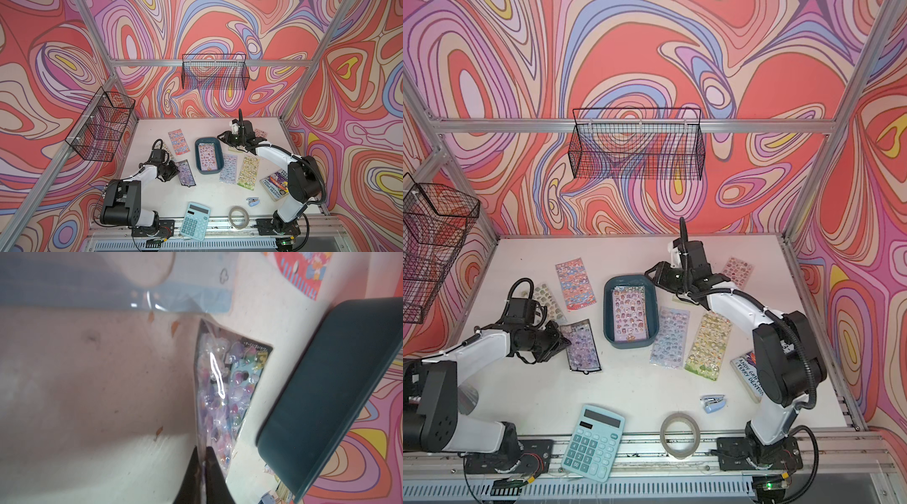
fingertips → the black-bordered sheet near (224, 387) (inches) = 1.9
